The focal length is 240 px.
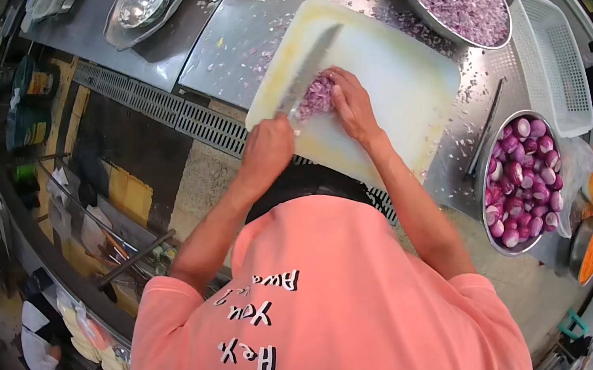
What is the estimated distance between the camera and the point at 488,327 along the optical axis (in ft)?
0.494

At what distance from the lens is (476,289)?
0.718 ft

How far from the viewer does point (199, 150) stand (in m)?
1.459

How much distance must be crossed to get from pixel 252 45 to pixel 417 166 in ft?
1.468

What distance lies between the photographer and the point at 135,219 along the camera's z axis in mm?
1608

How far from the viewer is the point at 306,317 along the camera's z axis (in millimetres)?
179

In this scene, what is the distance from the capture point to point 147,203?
1559mm

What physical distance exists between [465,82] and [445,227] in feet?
1.271

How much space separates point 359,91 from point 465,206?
0.416m

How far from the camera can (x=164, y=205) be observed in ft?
5.066

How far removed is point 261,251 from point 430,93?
0.461 meters

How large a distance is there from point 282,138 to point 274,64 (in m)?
0.200

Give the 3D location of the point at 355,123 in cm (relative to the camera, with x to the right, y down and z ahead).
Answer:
(9.8, -10.5, 39.2)

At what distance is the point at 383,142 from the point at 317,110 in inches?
5.59

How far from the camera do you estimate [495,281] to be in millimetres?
1765

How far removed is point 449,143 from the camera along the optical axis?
478mm

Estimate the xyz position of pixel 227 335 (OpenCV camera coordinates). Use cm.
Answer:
(-6.0, 12.5, 16.9)

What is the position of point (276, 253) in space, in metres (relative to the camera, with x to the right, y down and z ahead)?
(-0.023, 0.078, 0.272)
